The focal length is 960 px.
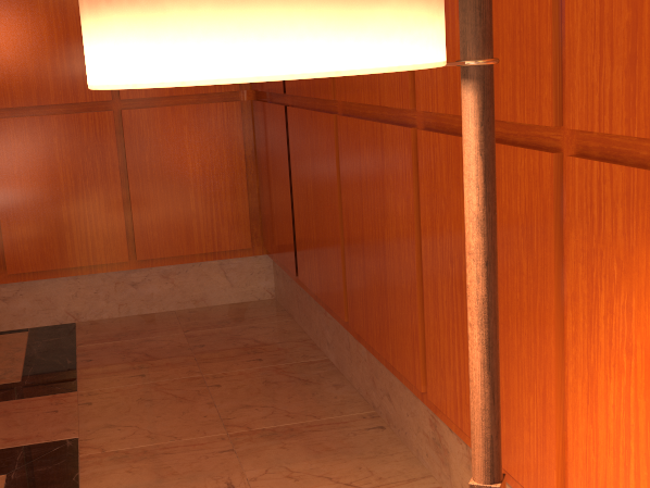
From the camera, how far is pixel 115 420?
3475 millimetres

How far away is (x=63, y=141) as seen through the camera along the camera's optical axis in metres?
4.64

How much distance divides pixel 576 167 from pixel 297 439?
174 centimetres

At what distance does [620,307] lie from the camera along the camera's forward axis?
5.44 ft

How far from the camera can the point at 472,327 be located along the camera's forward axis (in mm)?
922

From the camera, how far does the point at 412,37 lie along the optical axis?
719 millimetres

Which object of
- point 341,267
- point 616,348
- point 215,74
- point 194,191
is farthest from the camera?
point 194,191

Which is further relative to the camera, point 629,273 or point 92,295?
point 92,295

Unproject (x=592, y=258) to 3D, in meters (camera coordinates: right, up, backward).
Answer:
(0.48, -0.03, -1.73)

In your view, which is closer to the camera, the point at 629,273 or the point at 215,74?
the point at 215,74

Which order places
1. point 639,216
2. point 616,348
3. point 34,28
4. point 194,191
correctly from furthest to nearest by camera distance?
1. point 194,191
2. point 34,28
3. point 616,348
4. point 639,216

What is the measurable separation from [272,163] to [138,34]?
383 cm

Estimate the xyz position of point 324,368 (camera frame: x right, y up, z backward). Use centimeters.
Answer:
(0, -51, -391)

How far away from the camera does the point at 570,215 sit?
70.7 inches

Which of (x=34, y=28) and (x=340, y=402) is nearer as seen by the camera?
(x=340, y=402)

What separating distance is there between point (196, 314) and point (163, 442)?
1655 mm

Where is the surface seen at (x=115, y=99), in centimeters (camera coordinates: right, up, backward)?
(-102, 70, -469)

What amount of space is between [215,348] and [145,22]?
3.66 metres

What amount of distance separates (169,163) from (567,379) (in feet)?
10.6

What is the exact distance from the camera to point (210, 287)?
5.00m

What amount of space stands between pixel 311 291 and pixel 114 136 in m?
1.36

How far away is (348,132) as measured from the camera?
319 cm

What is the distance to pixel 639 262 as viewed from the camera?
159 cm
